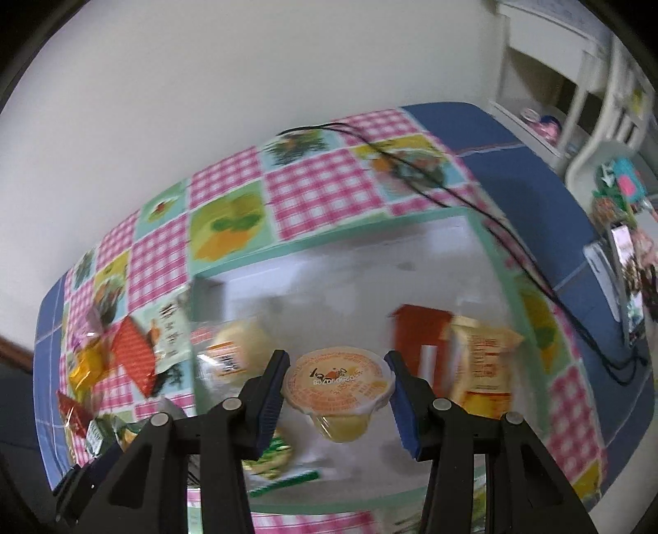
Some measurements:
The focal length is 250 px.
does the camera sit more than 10 centimeters from the wrapped bun near (243, 344)
Write 1 for yes and 0 for no.

1

what's the real distance the red packet near (415, 332) to the orange-lidded jelly cup near (337, 381)
Report lengths in cm. A rough figure will do.

Straight line: 10 centimeters.

Out of the mint-rimmed tray near (356, 287) and the orange-lidded jelly cup near (337, 381), which is closer in?

The orange-lidded jelly cup is closest.

How far does the camera sit from the red packet near (415, 332)? Report lengths in cm. A rough figure will do.

Roughly 18 centimeters from the viewpoint.

